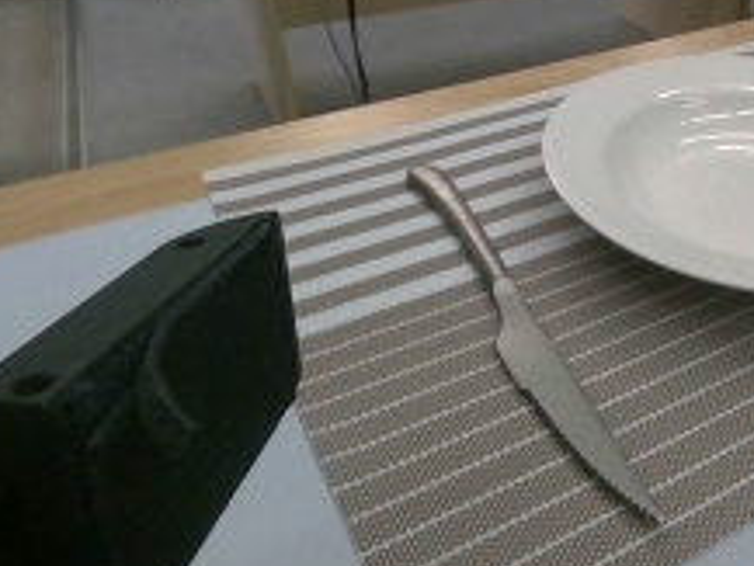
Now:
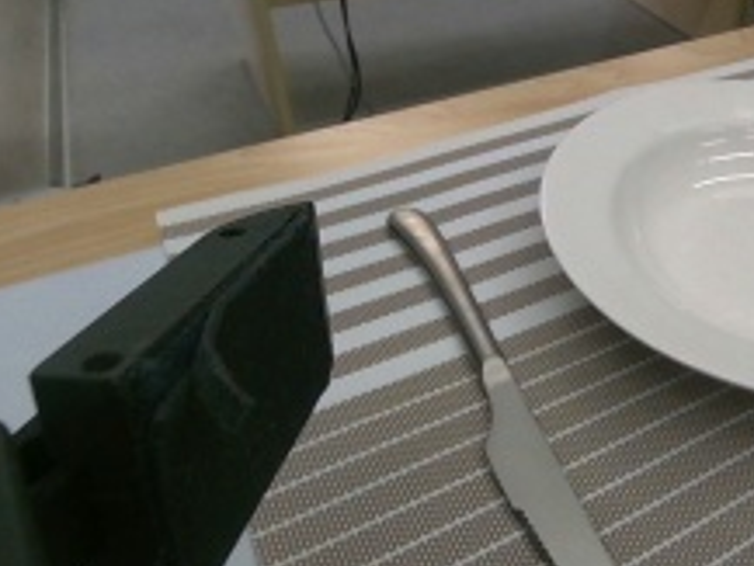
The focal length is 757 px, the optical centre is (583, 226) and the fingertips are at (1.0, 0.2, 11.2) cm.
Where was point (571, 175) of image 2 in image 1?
[570, 133]
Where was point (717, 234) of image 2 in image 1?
[702, 178]
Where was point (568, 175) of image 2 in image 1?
[567, 133]
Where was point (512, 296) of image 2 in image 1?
[520, 233]
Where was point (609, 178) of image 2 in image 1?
[604, 136]
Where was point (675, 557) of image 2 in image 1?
[663, 423]
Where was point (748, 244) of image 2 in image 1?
[727, 188]
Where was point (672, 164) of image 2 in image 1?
[659, 125]
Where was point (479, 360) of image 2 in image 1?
[490, 281]
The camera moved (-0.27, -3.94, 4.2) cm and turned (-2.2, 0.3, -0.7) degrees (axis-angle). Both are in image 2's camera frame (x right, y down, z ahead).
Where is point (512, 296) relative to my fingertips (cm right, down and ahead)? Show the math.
In image 1: (520, 233)
Lens distortion: small
Without the rotation = (520, 233) rotated by (2.2, -0.3, 0.7) degrees = (516, 203)
Parallax in y = 203 - 296 = -93 px
Pixels from centre = 203 - 226 = -23 px
Depth = (focal length * move down - pixels from centre * move ahead) / parallax = (757 * (-3.94) - (-23) * 4.2) / (-93) = (-2982.58 - (-96.6)) / (-93) = -2885.98 / (-93) = 31.0 cm
Right of the camera = (x - centre x) * depth / focal length = (512 - 583) * 31.0 / 757 = -2.9 cm
Down from the camera = (y - centre y) * depth / focal length = (296 - 226) * 31.0 / 757 = 2.9 cm
Offset = (right, down, depth) - fingertips = (-2.9, 2.9, 31.0) - (1.0, 0.2, 11.2) = (-3.9, 2.7, 19.8) cm
Would the fingertips close on that exact spot? no
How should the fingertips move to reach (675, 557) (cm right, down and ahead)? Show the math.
In image 1: (663, 423)
Lens distortion: small
Without the rotation = (663, 423) rotated by (2.2, -0.3, 0.7) degrees = (656, 393)
Parallax in y = 393 - 557 = -164 px
Pixels from centre = 393 - 226 = 167 px
Depth = (focal length * move down - pixels from centre * move ahead) / parallax = (757 * (-3.94) - 167 * 4.2) / (-164) = (-2982.58 - 701.4) / (-164) = -3683.98 / (-164) = 22.5 cm
Right of the camera = (x - centre x) * depth / focal length = (675 - 583) * 22.5 / 757 = 2.7 cm
Down from the camera = (y - centre y) * depth / focal length = (557 - 226) * 22.5 / 757 = 9.8 cm
Offset = (right, down, depth) - fingertips = (2.7, 9.8, 22.5) - (1.0, 0.2, 11.2) = (1.7, 9.6, 11.3) cm
Would the fingertips close on that exact spot? no
